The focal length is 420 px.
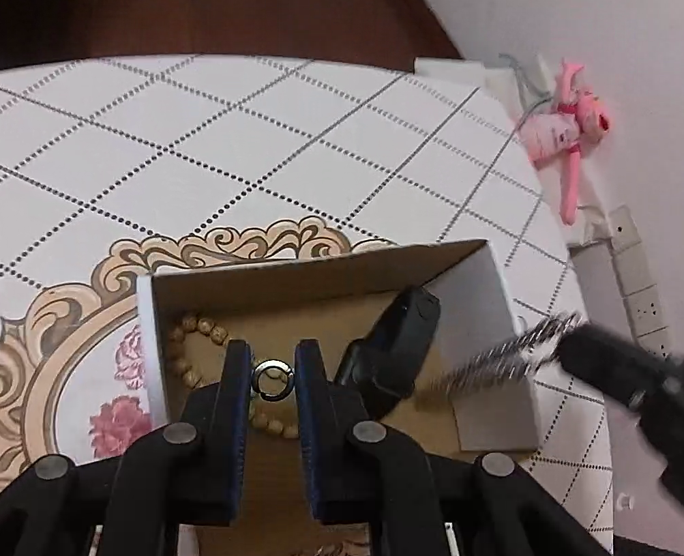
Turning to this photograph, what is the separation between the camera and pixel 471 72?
0.785m

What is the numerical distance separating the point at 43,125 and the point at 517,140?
42.1 centimetres

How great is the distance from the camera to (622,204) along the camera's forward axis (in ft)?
2.359

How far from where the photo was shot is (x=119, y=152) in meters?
0.232

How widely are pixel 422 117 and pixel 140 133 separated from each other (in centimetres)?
23.3

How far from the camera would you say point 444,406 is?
0.851ft

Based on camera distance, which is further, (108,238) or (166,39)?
(166,39)

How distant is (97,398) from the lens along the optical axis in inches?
7.34

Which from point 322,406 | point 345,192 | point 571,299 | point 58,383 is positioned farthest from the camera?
point 571,299

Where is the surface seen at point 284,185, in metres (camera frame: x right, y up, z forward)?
(-0.038, 0.061, 0.269)

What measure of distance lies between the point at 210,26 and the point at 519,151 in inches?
34.26

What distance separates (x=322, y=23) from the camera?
1024 millimetres

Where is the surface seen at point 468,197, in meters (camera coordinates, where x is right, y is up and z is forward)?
(0.106, 0.063, 0.329)

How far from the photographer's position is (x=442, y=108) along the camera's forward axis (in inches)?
14.11

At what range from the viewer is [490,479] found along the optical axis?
7.0cm

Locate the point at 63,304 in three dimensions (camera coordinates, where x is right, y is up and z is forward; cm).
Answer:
(-15.1, -1.8, 19.3)

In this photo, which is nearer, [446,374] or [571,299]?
[446,374]

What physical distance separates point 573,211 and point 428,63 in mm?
421

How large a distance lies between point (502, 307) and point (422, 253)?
55mm

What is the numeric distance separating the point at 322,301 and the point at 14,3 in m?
1.216

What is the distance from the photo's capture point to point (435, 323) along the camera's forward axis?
211 mm

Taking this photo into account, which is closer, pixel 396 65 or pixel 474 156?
pixel 474 156

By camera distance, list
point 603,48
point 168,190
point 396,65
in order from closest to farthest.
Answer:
point 168,190, point 603,48, point 396,65
